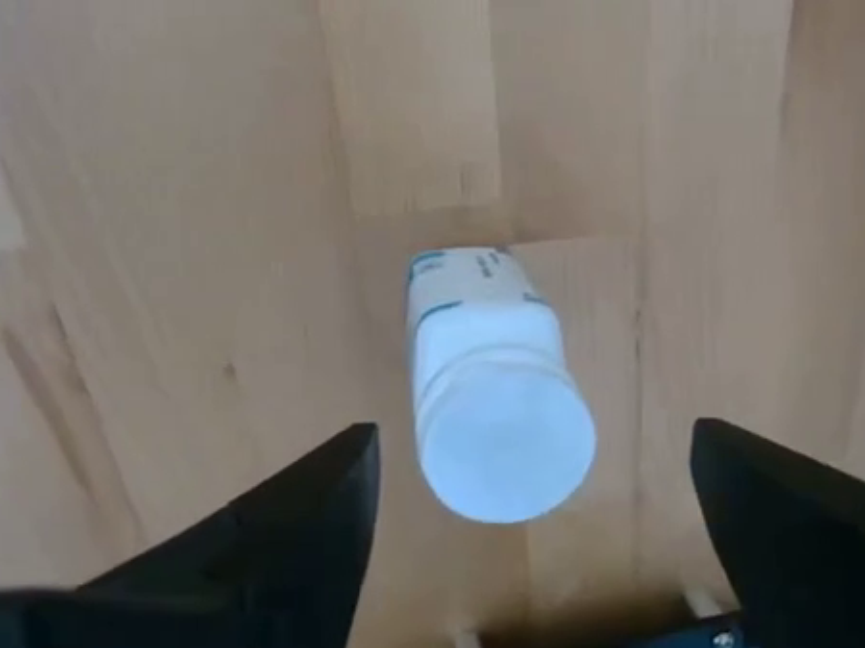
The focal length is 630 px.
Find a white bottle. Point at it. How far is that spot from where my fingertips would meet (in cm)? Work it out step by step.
Where the fingertips would meet: pixel (543, 450), depth ≈ 10.9 cm
White bottle: pixel (502, 412), depth ≈ 13.2 cm
Ahead = object depth − fingertip depth = 13.2 − 10.9 = 2.3 cm
Right of the fingertips ≈ -0.6 cm
Down from the fingertips ≈ -0.4 cm
Straight-line distance = √(ahead² + right² + down²) = √(2.3² + (-0.6)² + (-0.4)²) = 2.4 cm
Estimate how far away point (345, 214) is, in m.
0.192
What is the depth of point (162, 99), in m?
0.172
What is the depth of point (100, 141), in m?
0.174
